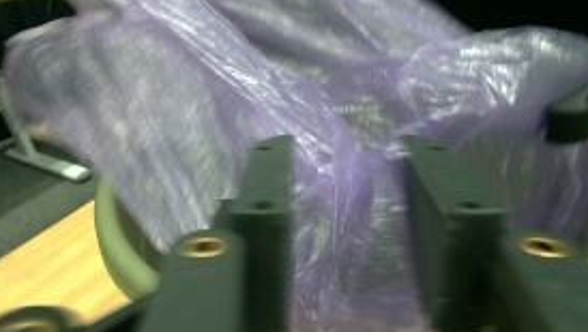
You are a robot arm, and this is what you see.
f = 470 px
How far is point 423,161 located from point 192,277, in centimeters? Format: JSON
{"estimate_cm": 5.6}
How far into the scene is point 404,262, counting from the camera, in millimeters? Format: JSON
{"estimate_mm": 107}
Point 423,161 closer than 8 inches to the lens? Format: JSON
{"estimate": true}
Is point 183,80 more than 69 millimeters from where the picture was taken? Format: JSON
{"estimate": true}
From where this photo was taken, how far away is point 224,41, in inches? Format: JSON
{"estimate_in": 6.9}
